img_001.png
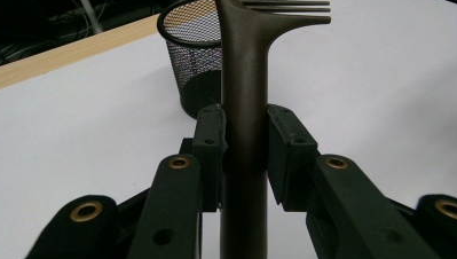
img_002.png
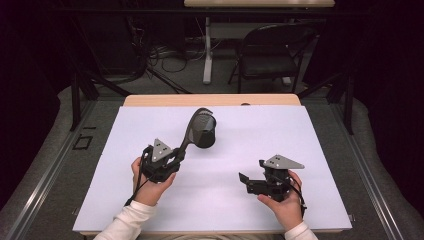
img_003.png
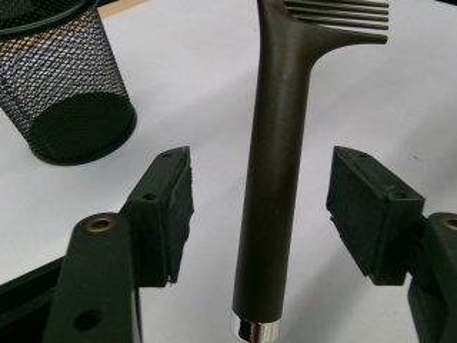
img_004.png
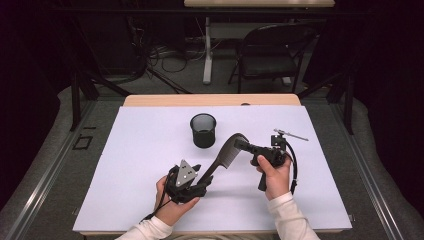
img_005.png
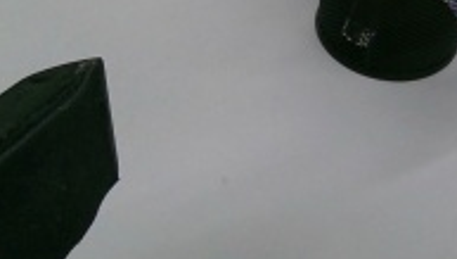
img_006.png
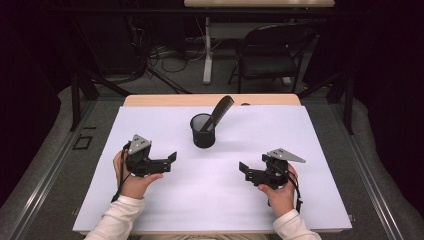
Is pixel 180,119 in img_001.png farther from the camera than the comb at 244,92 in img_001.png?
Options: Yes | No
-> Yes
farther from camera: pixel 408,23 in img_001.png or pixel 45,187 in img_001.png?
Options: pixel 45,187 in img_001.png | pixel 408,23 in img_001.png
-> pixel 408,23 in img_001.png
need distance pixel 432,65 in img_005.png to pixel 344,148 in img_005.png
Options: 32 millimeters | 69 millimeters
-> 69 millimeters
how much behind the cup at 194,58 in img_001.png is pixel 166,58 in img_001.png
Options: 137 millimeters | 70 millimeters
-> 137 millimeters
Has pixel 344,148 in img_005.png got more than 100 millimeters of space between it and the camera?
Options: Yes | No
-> Yes
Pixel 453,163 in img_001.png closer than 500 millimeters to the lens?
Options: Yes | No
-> Yes
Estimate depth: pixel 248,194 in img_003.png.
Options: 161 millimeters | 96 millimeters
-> 96 millimeters
